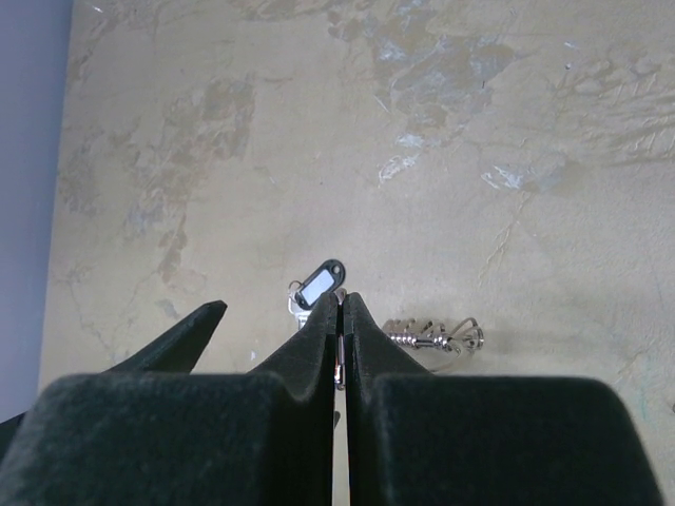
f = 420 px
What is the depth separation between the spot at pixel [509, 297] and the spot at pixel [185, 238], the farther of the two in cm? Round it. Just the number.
17
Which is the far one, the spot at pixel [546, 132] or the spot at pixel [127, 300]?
spot at pixel [127, 300]
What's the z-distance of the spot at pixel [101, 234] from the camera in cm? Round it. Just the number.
51
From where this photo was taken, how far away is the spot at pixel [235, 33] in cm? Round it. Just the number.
40
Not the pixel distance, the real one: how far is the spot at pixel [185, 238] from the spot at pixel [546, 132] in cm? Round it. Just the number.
34
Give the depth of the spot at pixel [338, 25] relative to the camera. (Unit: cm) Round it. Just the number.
33
